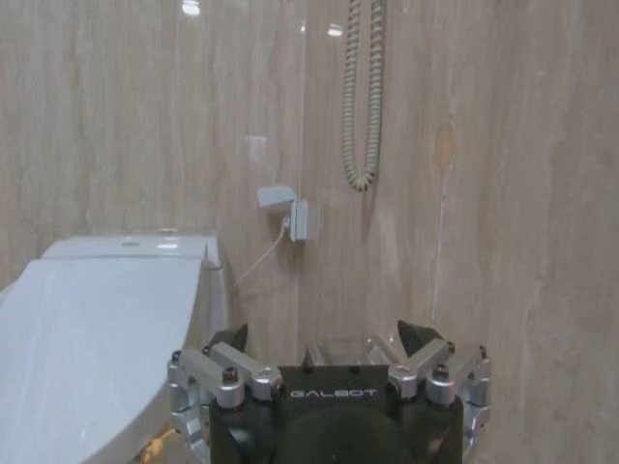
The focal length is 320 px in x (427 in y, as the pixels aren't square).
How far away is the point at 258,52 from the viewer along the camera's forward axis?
2.674ft

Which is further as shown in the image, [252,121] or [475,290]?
[252,121]

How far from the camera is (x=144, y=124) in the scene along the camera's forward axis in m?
0.770

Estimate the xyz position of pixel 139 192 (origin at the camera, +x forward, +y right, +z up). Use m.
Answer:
(0.773, -0.431, 0.086)

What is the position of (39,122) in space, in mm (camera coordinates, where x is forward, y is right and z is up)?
(726, -644, 206)

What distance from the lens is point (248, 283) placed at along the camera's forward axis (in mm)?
832

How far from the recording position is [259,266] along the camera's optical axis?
83.6cm

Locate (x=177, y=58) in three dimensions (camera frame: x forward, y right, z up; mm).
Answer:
(779, -340, 340)

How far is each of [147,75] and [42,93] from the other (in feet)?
0.771

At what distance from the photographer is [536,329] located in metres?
0.171

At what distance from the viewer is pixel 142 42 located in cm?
76.2

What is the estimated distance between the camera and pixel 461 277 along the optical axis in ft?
0.762

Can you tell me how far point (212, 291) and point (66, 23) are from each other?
59.0 cm

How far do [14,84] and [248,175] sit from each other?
548 millimetres

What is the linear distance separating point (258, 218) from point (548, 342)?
0.725 metres

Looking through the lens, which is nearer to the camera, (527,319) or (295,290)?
(527,319)

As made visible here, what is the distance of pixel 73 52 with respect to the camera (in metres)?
0.734

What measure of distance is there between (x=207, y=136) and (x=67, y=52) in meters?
0.347

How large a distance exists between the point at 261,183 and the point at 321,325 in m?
0.337

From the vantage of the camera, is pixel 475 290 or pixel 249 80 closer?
pixel 475 290

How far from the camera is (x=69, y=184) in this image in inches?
29.25
